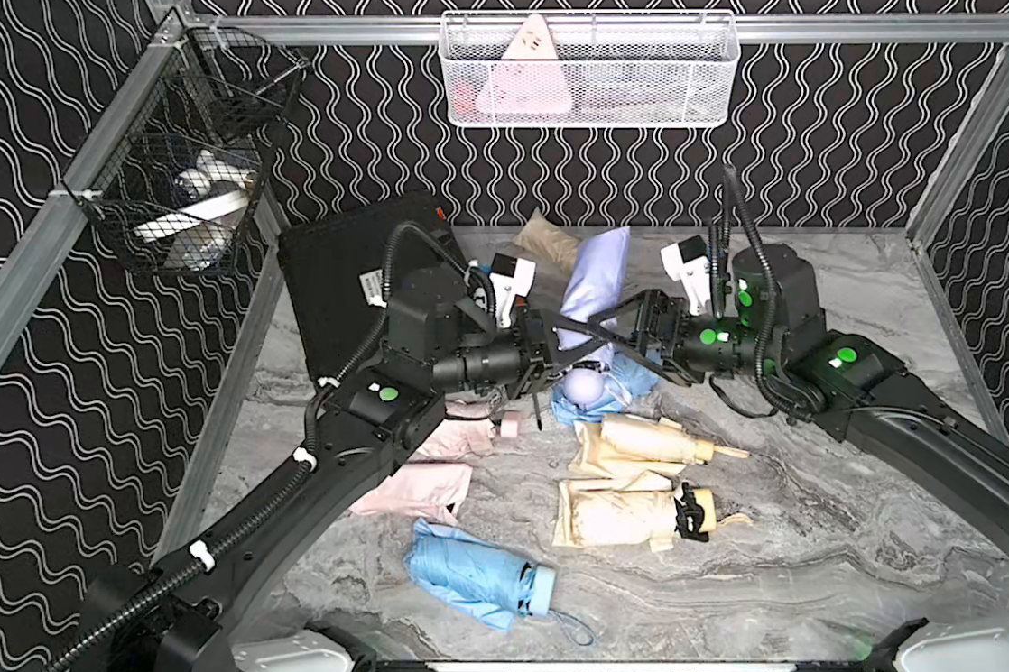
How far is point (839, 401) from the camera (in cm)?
53.9
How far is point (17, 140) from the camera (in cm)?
67.6
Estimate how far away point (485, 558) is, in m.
0.82
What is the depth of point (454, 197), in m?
1.23
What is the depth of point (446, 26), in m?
0.93
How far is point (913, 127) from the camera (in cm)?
111.3
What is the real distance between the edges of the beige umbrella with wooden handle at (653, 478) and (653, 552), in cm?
9.3
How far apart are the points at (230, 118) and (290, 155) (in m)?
0.21
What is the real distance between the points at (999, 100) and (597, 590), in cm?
93.3
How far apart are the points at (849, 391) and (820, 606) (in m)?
0.43
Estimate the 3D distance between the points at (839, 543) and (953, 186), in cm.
66.3
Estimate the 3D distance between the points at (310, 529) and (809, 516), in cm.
66.5
